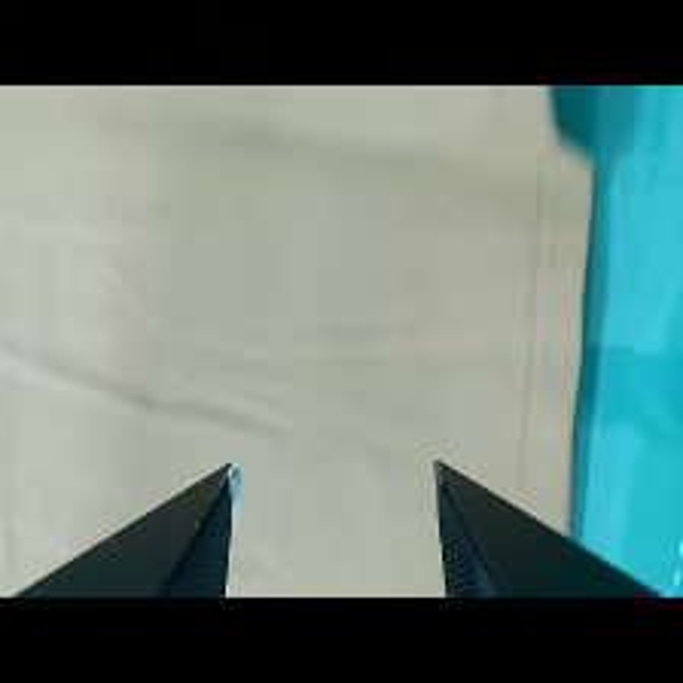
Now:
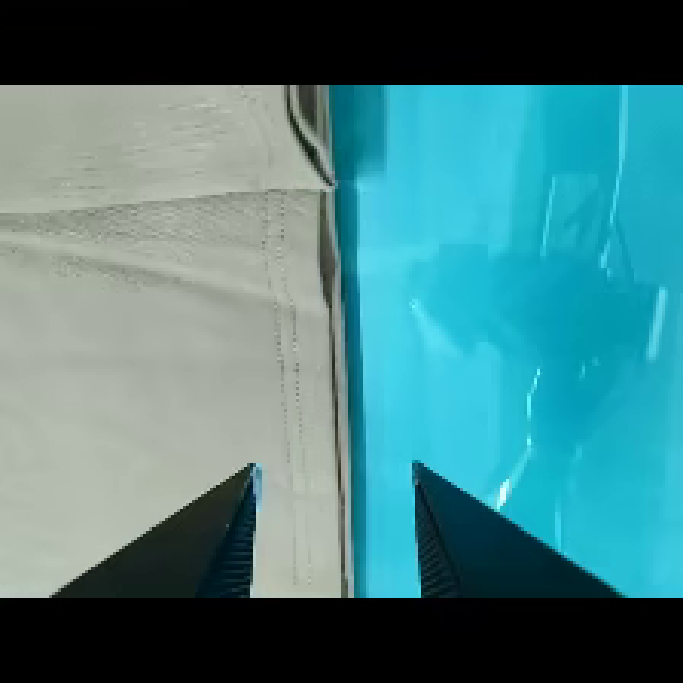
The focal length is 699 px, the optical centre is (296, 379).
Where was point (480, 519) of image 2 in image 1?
on the gripper
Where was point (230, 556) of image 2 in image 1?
on the gripper
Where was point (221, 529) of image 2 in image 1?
on the gripper
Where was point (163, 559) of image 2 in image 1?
on the gripper
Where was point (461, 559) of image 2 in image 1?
on the gripper
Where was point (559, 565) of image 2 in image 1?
on the gripper
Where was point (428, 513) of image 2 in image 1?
on the gripper
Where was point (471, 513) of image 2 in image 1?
on the gripper
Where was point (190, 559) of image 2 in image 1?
on the gripper
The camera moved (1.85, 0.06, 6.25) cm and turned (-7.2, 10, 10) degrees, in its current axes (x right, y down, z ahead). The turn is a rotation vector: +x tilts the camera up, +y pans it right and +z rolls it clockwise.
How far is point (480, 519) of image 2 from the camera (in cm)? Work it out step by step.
Same point in image 1: it moves with the camera, so can't triangulate
Depth by eye ~ 13.6 cm
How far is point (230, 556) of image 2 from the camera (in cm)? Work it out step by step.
Same point in image 1: it moves with the camera, so can't triangulate
Depth by eye ~ 14.0 cm
